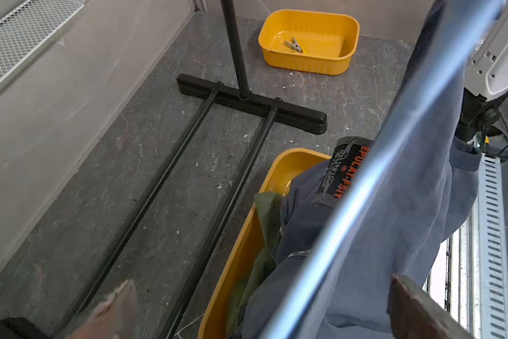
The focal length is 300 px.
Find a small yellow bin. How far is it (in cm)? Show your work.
Location: (325, 34)
Endpoints: (259, 34), (356, 47)
Apparent span = √((356 − 259)² + (47 − 34)²) = 98 px
Actual span ≈ 25.7 cm
Distance = focal length × actual span ÷ apparent span = 300 × 25.7 ÷ 98 = 78.7 cm
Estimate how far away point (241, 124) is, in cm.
69.5
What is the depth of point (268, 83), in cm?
76.6
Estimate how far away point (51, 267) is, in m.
0.556
